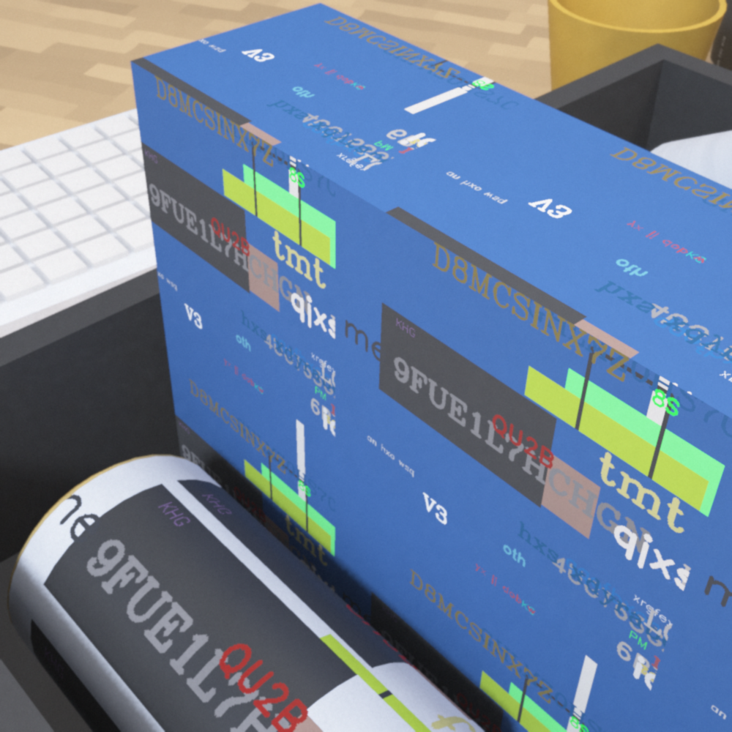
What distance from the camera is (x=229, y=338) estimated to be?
277 mm

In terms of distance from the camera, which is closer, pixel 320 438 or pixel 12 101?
pixel 320 438

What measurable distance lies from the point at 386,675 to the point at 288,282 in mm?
91

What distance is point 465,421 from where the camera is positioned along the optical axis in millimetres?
213

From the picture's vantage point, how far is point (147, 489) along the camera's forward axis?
27.2 cm

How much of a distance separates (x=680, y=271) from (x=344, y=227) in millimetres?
67

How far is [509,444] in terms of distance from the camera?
205 millimetres

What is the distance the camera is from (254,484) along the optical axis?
0.30 meters

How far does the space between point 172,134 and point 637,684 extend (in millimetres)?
161

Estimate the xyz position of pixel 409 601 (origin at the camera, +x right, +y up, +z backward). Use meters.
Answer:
(0.011, -0.058, -0.263)

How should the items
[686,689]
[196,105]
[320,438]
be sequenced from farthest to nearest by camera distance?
[320,438] > [196,105] > [686,689]

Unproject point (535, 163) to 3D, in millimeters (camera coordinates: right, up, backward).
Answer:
(35, 42, -220)

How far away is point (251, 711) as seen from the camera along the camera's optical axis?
8.86 inches

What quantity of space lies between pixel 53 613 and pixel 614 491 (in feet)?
0.48

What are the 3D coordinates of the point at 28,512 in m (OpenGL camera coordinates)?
(-0.106, -0.046, -0.334)

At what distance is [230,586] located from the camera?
248 millimetres

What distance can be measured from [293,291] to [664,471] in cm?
10.0

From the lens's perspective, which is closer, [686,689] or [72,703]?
[686,689]

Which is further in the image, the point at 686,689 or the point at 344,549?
the point at 344,549

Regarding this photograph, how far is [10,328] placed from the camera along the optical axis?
1.373 ft

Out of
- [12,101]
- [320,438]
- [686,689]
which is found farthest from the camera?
[12,101]

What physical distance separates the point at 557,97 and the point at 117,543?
267 millimetres

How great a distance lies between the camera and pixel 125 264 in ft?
1.46
